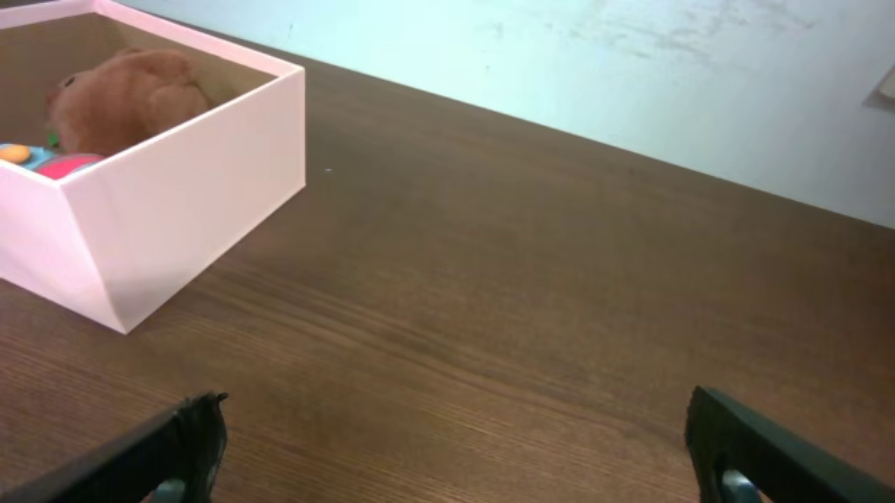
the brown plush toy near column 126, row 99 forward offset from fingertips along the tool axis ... 238mm.
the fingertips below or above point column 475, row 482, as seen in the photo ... Above.
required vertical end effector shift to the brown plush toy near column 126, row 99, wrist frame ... Up 38mm.
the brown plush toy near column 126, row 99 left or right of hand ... Left.
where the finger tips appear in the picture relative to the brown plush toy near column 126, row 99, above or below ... Below.
